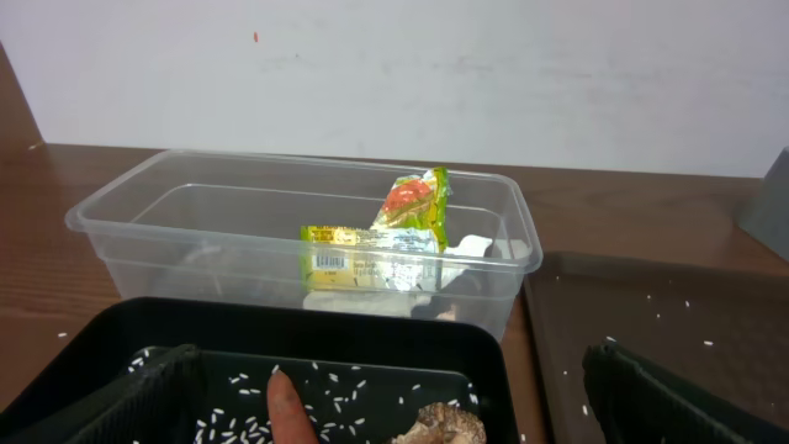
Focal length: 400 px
How much left-right adjustment before the fingers are lined up with the carrot in cm? Use a full sentence. Answer: I need to move sideways to line up with the carrot, and the move is 7.0 centimeters to the left.
After going 34 centimeters forward, am I still short of the black tray near (407, 352)? Answer: No.
Given the wrist camera frame, should the end effector be moved up or down to point directly at the carrot? Use a full sentence. Answer: To point straight at the carrot, the robot's hand shifts in its camera picture down.
